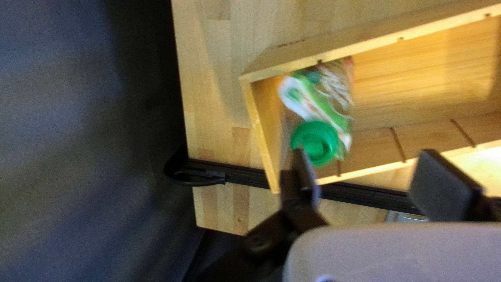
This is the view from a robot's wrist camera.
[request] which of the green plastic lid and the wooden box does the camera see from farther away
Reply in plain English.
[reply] Probably the wooden box.
